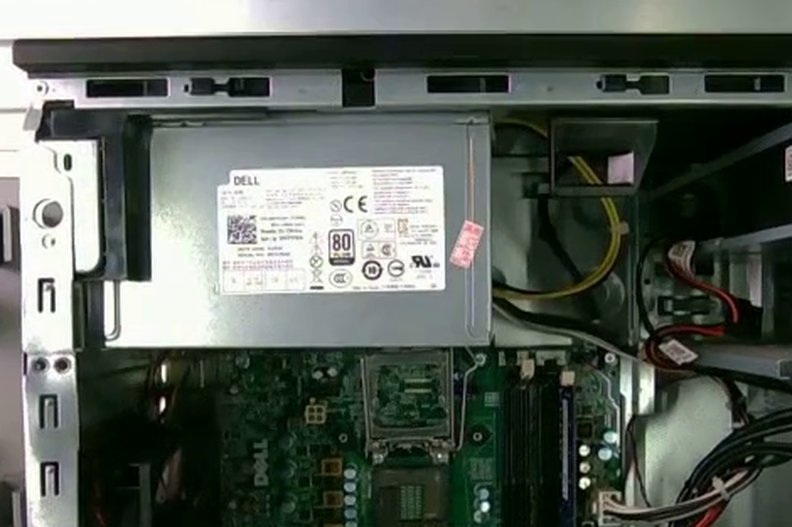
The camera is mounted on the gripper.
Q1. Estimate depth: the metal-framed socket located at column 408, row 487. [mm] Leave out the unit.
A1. 373

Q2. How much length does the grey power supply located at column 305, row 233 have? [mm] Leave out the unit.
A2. 115

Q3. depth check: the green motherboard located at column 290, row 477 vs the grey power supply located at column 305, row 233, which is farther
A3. green motherboard

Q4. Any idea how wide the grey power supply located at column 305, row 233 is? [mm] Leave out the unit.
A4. 79

